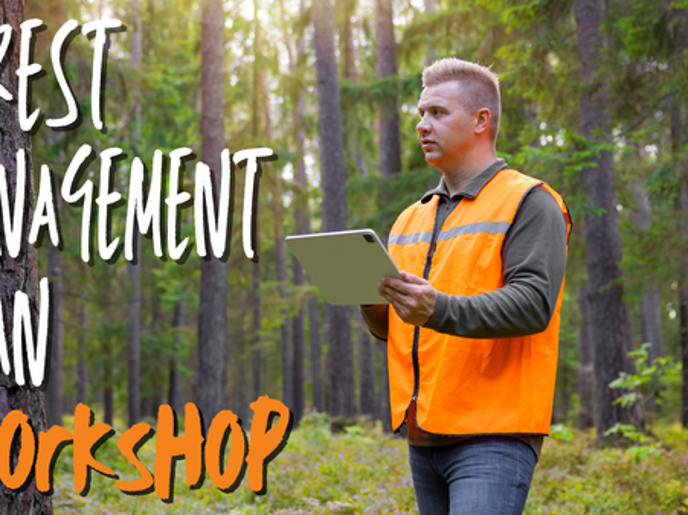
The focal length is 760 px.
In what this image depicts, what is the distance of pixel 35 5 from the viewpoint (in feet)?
30.4

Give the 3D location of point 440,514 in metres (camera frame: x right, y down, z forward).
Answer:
(0.33, 0.89, 2.66)

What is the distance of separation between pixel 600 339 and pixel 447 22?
23.1 feet

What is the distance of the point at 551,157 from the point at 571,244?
566 cm

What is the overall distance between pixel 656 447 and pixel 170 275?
14.6 meters

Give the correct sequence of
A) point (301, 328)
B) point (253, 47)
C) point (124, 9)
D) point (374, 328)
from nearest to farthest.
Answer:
point (374, 328), point (124, 9), point (253, 47), point (301, 328)

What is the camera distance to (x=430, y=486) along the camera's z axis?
8.72 ft

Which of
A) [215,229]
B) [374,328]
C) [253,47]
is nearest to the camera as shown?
[374,328]

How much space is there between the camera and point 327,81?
14.6m

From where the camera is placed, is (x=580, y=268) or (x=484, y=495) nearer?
(x=484, y=495)

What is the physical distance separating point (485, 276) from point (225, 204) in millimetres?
3840

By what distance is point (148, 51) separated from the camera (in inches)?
831

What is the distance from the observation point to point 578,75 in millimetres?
12461

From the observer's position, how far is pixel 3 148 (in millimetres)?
4144

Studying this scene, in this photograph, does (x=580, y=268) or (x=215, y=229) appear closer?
(x=215, y=229)

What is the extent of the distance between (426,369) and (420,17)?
46.3ft

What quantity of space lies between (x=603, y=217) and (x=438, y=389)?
9.88m

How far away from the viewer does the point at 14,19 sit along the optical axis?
428cm

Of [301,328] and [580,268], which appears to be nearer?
[580,268]

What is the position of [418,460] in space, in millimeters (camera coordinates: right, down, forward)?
(259, 708, 2667)

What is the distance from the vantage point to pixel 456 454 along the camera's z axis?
96.4 inches

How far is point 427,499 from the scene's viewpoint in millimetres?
2676

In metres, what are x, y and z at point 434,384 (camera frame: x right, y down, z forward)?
(0.29, 0.40, 2.44)
